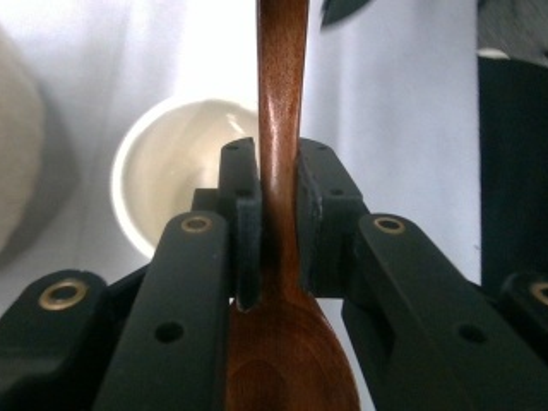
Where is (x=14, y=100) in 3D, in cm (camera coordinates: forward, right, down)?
(14.5, -10.7, -4.4)

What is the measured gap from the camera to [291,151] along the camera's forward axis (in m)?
0.096

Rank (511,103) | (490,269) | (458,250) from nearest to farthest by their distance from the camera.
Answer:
(458,250) → (490,269) → (511,103)

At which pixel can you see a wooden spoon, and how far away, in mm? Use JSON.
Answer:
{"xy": [278, 129], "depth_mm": 92}

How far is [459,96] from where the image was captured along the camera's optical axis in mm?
210

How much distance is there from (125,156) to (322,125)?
113mm

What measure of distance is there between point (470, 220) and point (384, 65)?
94mm

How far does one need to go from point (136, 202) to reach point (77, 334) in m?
0.077

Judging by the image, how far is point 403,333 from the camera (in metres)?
0.058

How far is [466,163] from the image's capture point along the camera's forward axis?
0.201 m

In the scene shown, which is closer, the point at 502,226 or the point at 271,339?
the point at 271,339

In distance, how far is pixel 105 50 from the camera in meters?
0.203

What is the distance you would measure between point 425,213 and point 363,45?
0.100 metres

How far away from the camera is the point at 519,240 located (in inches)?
10.30

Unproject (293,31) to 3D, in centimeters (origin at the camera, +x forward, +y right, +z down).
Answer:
(8.9, 0.5, -4.2)

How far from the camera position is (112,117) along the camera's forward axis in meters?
0.195

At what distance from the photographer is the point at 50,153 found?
0.189 m

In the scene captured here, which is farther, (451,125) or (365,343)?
(451,125)
